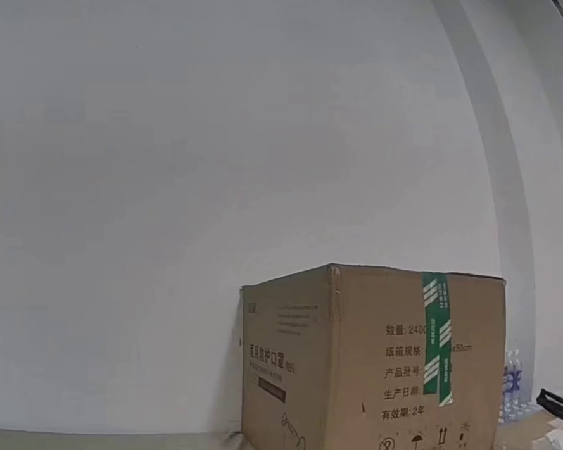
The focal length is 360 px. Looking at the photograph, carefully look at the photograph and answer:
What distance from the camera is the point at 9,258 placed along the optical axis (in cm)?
93.2

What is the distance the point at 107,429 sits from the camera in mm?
918

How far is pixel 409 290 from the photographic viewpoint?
70.6 cm

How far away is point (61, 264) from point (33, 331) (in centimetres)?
24.2

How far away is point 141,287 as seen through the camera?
107.7 cm

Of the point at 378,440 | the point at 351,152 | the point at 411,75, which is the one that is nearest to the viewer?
the point at 378,440

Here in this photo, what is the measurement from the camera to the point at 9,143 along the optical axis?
1.017 metres

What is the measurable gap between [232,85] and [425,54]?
4.141 ft

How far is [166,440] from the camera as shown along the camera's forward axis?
0.917 metres

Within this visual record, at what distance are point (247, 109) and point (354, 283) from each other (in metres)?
0.946

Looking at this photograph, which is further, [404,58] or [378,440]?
[404,58]

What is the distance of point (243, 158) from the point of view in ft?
4.340

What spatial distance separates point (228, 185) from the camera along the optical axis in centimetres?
127.5

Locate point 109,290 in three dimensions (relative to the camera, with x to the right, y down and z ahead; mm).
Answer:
(-541, 196, 1036)

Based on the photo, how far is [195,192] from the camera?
122.3cm

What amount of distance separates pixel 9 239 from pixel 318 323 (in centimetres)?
100.1

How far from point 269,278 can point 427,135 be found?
1130mm

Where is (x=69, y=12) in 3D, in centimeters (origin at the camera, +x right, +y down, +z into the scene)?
(-81.4, -98.2, 123.0)

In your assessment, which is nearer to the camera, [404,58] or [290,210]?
[290,210]

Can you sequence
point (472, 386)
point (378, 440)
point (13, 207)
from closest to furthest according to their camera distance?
point (378, 440) → point (472, 386) → point (13, 207)

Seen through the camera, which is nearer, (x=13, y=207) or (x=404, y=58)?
(x=13, y=207)

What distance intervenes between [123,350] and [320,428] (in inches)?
27.95

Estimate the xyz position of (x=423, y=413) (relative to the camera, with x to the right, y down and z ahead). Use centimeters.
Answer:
(32.0, 36.6, 65.9)
